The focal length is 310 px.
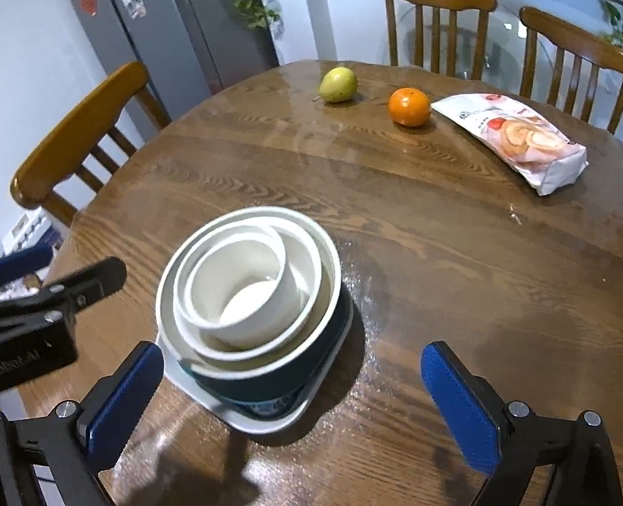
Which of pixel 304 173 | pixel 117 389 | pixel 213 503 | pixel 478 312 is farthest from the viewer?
pixel 304 173

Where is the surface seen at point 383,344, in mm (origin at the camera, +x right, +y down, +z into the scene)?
(59, 74, 240)

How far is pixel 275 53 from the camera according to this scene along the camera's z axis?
4.313 feet

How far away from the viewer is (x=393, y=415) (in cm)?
20.6

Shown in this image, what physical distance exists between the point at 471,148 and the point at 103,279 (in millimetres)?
421

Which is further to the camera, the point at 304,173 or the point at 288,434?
the point at 304,173

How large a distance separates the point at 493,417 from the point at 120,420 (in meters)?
0.111

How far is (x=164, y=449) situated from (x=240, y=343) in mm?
140

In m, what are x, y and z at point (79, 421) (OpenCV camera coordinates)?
(-0.064, 0.047, 0.058)

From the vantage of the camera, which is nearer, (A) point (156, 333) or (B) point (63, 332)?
(B) point (63, 332)

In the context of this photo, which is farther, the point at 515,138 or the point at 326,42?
the point at 326,42

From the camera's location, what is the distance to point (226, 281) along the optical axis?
24.5 centimetres

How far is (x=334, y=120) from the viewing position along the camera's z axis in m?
0.432

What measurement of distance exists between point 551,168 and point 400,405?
290 mm

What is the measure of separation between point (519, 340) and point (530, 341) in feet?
0.040

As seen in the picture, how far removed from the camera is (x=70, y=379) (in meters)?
0.252

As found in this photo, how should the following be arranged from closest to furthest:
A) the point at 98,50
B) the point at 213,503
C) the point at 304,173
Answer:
the point at 213,503
the point at 304,173
the point at 98,50

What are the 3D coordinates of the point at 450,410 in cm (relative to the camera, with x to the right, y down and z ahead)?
(4.9, 5.5, 9.0)

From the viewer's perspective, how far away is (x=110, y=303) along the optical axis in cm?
30.6

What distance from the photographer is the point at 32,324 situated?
7.2 cm

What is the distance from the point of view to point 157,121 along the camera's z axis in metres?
0.636

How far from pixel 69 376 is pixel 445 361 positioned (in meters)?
0.378

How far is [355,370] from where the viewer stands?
23.1 cm
